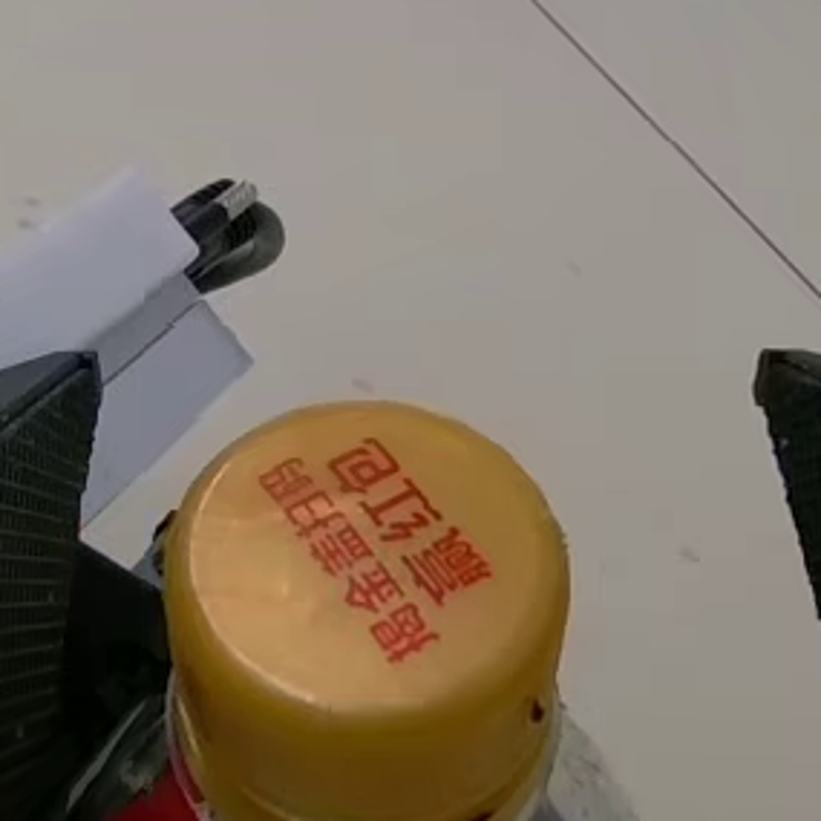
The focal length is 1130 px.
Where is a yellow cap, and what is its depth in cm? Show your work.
Location: (370, 583)
Opposite edges: (171, 643), (560, 643)
Apparent span = 560 - 171 = 389 px
Actual span ≈ 2.7 cm
Distance = focal length * actual span / apparent span = 1130 * 2.7 / 389 = 7.8 cm
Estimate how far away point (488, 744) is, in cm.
7.5
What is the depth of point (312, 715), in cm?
7.2
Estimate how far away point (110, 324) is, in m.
0.122
